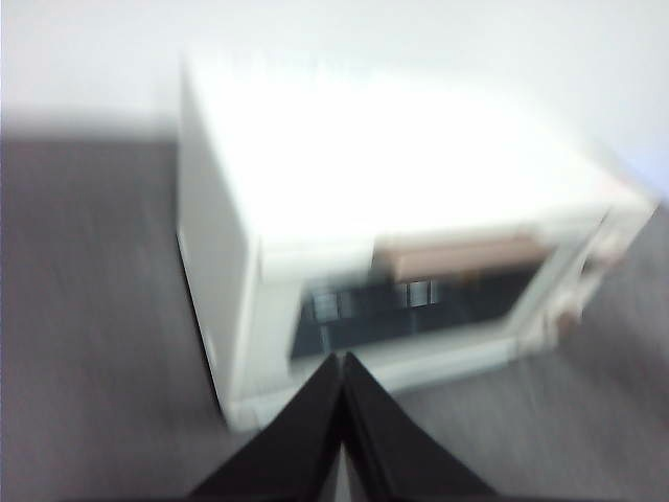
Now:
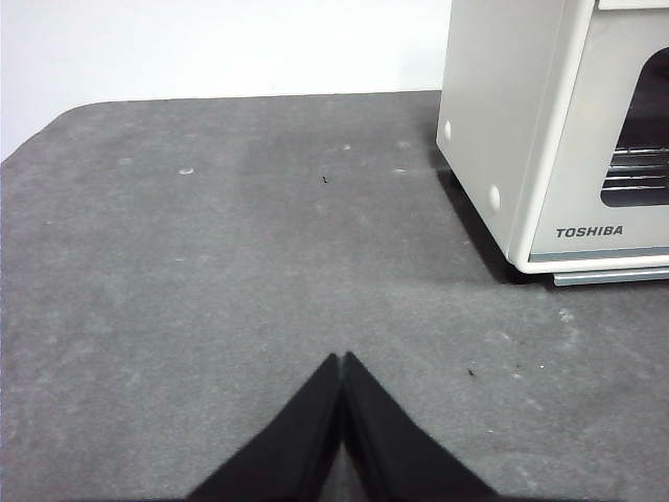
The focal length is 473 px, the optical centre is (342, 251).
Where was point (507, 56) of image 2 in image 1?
[212, 242]
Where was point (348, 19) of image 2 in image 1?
[93, 65]
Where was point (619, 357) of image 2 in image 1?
hidden
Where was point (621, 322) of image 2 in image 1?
hidden
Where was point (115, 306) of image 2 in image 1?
out of view
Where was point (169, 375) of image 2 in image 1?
out of view
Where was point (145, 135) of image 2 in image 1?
out of view
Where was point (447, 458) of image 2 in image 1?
on the gripper
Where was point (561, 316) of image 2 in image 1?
hidden
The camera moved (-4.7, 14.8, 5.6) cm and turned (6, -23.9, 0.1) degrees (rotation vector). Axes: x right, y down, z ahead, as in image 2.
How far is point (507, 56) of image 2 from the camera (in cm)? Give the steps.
Same point in image 1: (212, 242)
Lens distortion: small
Corrected for the turn = (212, 242) rotated by (-6, 23.9, -0.1) degrees = (413, 292)
Shift in y = 292 - 56 = 236 px
Pixels from centre = 292 - 251 = 41 px
Depth = (focal length * move down - pixels from centre * move ahead) / shift = (473 * 14.8 - 41 * 5.6) / 236 = (7000.4 - 229.6) / 236 = 6770.8 / 236 = 28.7 cm
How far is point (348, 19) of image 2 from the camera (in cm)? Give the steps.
Same point in image 1: (93, 65)
Lens distortion: small
Corrected for the turn = (93, 65) rotated by (-6, 23.9, -0.1) degrees = (314, 138)
Shift in y = 138 - 19 = 119 px
Pixels from centre = 138 - 251 = -113 px
Depth = (focal length * move down - pixels from centre * move ahead) / shift = (473 * 14.8 - (-113) * 5.6) / 119 = (7000.4 - (-632.8)) / 119 = 7633.2 / 119 = 64.1 cm
